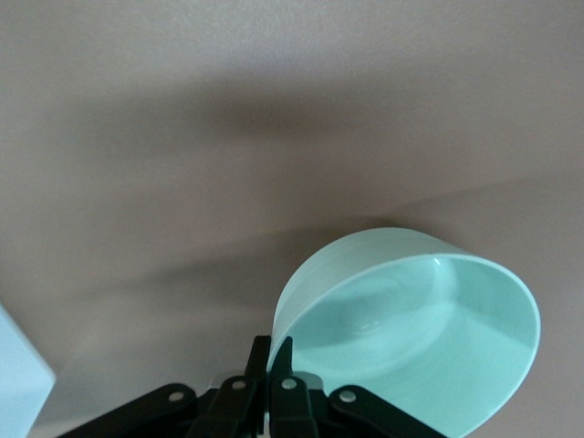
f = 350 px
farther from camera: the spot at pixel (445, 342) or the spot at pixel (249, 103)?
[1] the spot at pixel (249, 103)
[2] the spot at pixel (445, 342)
2
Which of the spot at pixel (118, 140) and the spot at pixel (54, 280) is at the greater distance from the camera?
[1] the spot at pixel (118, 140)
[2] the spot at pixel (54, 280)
2
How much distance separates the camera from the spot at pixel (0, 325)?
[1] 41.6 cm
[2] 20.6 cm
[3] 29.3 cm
2
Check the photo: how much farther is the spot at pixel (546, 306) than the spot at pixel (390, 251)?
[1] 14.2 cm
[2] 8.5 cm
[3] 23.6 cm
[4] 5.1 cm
2
